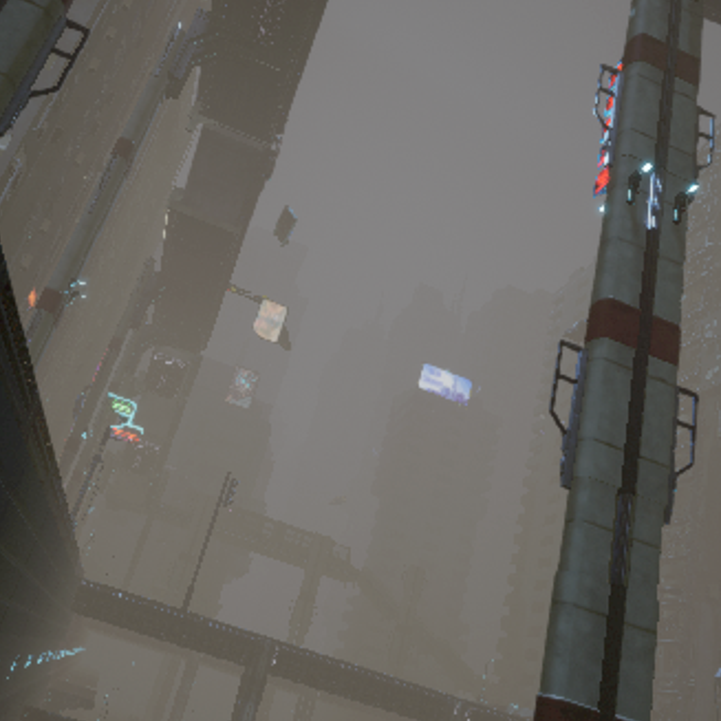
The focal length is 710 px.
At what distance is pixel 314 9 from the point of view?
38543mm

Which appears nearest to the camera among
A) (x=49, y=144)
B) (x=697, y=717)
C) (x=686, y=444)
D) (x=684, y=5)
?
(x=684, y=5)

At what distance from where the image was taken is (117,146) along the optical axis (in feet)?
112

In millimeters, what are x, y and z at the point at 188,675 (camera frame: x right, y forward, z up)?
(-18839, 73091, -34289)

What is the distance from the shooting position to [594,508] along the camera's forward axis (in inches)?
593

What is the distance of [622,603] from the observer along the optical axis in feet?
46.8

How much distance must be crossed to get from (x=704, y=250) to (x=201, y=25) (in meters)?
66.4

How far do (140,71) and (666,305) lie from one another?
4810cm

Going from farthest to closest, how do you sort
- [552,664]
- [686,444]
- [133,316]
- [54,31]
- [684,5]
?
[686,444]
[133,316]
[684,5]
[54,31]
[552,664]

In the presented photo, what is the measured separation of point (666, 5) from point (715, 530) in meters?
59.8

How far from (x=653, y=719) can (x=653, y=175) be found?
2477 inches

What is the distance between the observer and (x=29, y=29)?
14743 mm

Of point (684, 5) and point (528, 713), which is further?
point (528, 713)

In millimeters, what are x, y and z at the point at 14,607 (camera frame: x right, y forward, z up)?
(-10069, 19140, -7172)

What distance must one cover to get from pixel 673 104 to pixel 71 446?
45236mm

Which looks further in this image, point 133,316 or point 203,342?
point 203,342

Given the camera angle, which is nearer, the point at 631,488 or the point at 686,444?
the point at 631,488

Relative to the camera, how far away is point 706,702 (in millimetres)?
62794

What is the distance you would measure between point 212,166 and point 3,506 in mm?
39669

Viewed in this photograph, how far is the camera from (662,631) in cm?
6774

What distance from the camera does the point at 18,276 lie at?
4443 centimetres

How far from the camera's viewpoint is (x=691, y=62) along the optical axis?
2156 cm

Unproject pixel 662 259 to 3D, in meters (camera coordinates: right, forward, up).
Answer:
(7.29, 18.35, 2.42)
